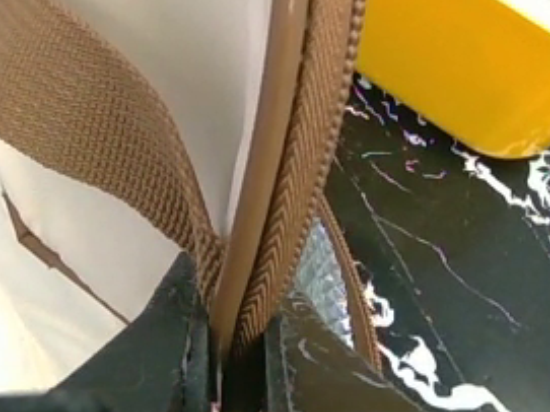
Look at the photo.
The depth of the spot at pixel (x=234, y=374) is 10.9 centimeters.
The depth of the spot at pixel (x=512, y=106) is 39.4 centimeters.
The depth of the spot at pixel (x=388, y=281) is 40.4 centimeters.
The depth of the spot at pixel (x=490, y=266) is 42.0 centimeters.
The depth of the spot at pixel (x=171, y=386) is 8.7 centimeters.
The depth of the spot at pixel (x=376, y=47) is 41.8 centimeters.
